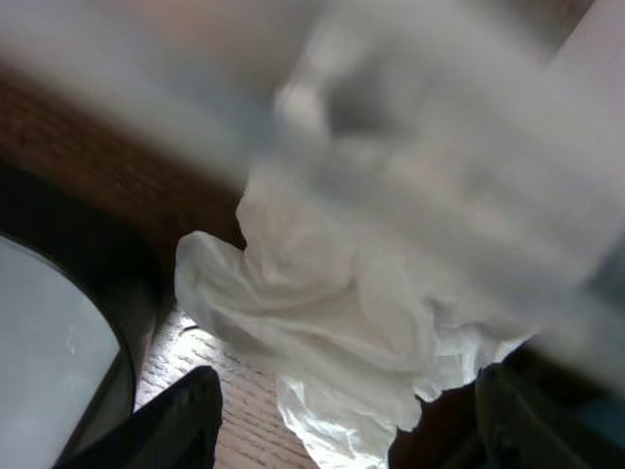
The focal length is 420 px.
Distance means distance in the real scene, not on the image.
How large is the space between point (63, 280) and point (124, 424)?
57 millimetres

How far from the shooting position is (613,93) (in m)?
0.104

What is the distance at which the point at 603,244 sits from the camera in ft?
0.382

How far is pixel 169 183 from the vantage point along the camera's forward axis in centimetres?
10.7

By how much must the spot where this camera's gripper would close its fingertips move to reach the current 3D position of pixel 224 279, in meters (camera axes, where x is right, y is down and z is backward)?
(-0.027, -0.024, -0.002)

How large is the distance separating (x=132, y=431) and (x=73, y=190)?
0.064 m

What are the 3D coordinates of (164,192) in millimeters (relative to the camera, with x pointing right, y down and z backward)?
(-36, -10, -107)

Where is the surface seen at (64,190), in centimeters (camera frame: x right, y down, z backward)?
(-5.9, -1.0, -10.6)

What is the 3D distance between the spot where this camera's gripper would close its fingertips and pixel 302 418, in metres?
0.018

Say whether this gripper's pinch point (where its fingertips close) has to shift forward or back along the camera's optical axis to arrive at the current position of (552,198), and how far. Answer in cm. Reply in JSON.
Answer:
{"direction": "forward", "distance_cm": 1.8}

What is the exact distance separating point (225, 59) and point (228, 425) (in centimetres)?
10.2

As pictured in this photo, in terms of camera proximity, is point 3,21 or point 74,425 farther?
point 74,425

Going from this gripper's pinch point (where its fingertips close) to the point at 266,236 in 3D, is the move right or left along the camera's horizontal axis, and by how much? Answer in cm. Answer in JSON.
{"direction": "left", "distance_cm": 1.8}

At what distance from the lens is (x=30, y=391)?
0.395ft

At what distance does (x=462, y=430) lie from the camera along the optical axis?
0.129m

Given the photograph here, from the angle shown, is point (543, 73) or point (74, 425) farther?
point (74, 425)

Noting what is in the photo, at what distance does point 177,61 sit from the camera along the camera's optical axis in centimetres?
9.9

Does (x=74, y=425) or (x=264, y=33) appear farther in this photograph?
(x=74, y=425)

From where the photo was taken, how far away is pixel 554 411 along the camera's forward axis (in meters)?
0.066

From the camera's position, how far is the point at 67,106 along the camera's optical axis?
0.331ft

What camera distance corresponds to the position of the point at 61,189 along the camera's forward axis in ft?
0.349

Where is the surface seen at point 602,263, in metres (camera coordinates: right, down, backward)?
(0.086, 0.009, -0.118)

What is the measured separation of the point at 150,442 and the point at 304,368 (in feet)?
0.142

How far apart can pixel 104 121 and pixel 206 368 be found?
61 millimetres

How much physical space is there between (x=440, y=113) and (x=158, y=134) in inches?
2.72
